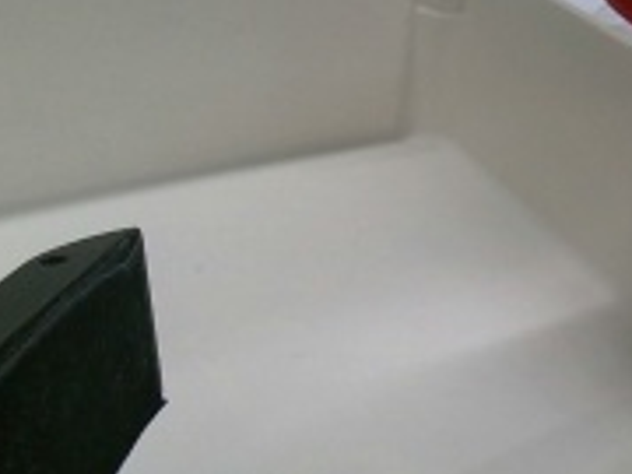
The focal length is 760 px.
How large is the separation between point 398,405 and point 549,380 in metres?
0.05

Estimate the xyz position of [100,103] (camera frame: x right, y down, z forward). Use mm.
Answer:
(-71, -45, 272)

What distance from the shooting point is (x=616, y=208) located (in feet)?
0.79

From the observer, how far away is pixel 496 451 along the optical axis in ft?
0.66

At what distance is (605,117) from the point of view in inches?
9.33

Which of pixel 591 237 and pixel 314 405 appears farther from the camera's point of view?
pixel 591 237

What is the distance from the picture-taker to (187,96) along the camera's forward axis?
0.28m

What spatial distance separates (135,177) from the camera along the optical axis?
11.43 inches

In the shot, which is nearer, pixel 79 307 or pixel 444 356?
pixel 79 307

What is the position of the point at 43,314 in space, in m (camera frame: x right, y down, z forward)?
(-0.025, 0.007, 0.077)

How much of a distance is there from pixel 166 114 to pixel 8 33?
0.06m

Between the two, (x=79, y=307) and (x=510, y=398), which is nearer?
(x=79, y=307)

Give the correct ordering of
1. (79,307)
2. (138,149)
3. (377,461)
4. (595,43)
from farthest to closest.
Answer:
(138,149) > (595,43) > (377,461) > (79,307)

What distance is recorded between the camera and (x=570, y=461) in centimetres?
19.9

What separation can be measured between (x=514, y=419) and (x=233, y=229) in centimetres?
11.9

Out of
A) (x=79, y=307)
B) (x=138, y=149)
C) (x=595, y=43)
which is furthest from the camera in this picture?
(x=138, y=149)

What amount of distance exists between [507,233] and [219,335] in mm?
112

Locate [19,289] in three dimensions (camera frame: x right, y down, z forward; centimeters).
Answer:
(-2.9, 0.5, 8.0)

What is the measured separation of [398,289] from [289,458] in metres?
0.07

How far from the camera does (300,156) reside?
312 millimetres

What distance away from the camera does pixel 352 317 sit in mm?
241

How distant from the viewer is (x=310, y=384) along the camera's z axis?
8.67 inches

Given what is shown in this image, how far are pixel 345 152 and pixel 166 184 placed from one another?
0.07 metres
